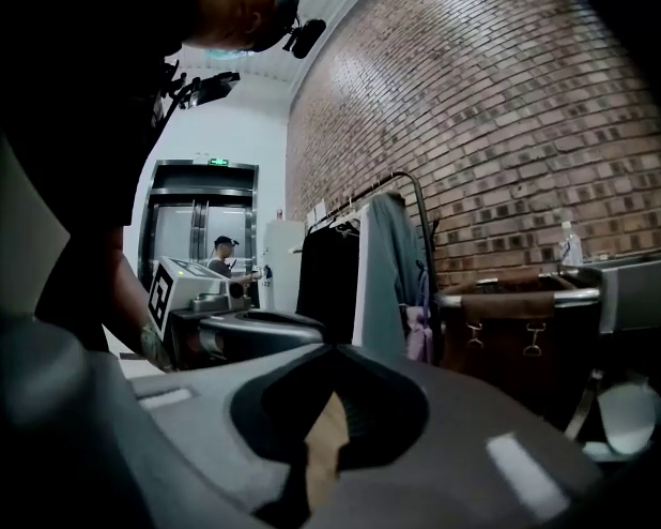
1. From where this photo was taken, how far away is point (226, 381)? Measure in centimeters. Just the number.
4.7
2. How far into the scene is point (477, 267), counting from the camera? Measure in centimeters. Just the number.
51.0
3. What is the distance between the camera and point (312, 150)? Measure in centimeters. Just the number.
182.7
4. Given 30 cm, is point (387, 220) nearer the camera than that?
no
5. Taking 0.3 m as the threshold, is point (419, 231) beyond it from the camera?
yes
